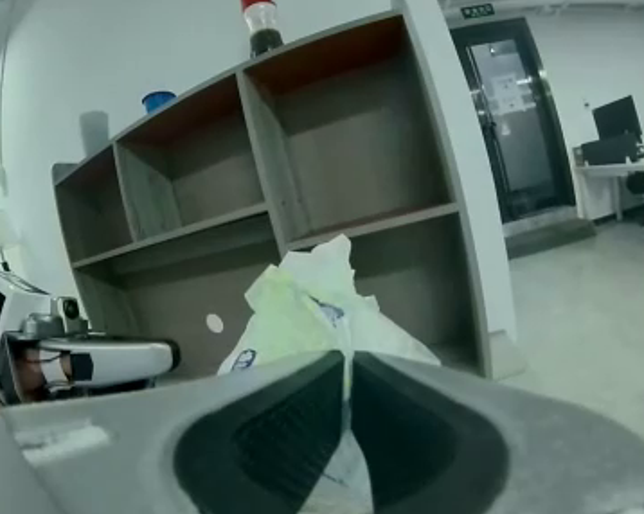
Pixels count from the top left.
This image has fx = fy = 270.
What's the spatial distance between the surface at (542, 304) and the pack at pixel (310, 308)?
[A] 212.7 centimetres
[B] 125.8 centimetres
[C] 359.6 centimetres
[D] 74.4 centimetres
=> A
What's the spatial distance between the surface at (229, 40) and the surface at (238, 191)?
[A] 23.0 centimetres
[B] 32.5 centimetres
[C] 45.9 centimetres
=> B
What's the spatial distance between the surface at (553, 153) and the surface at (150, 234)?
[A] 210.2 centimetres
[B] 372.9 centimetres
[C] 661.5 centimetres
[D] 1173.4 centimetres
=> B
